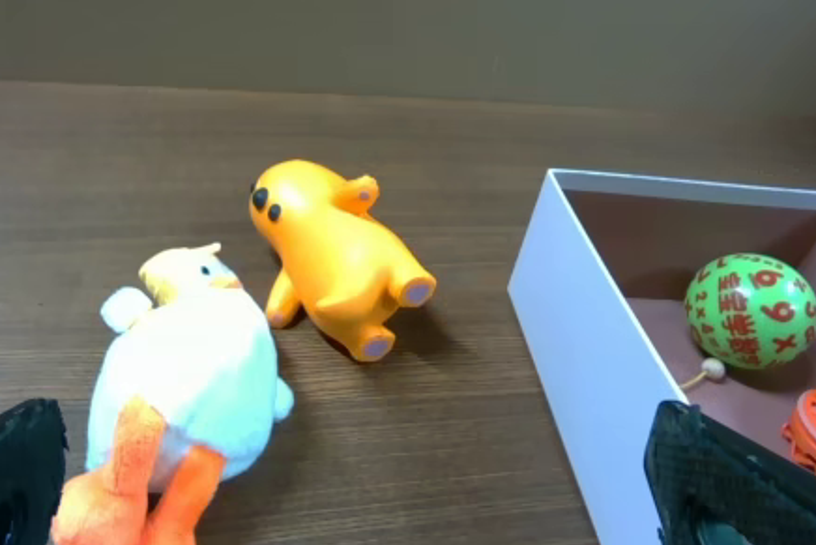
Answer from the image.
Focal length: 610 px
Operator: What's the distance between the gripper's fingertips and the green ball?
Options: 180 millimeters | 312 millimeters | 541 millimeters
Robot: 312 millimeters
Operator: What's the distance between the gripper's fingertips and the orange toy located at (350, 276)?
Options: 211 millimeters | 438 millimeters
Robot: 211 millimeters
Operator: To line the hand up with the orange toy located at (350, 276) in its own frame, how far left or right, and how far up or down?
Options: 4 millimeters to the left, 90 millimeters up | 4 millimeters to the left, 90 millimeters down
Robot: 4 millimeters to the left, 90 millimeters down
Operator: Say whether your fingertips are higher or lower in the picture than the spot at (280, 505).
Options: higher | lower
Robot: higher
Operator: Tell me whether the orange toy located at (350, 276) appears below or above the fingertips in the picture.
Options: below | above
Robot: above
